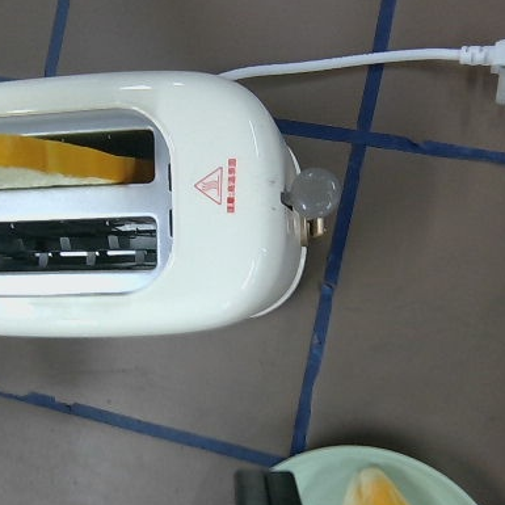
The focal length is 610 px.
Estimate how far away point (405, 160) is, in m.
0.420
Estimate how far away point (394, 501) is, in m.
0.399
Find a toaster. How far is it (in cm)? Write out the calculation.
Position in the image: (192, 248)
Opposite edges: (80, 76), (93, 336)
Apparent size = √((93 − 80)² + (336 − 76)²) = 260 px
Real size ≈ 12.8 cm
Depth = focal length × real size / apparent size = 610 × 12.8 / 260 = 30.0 cm
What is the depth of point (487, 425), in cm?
41.3
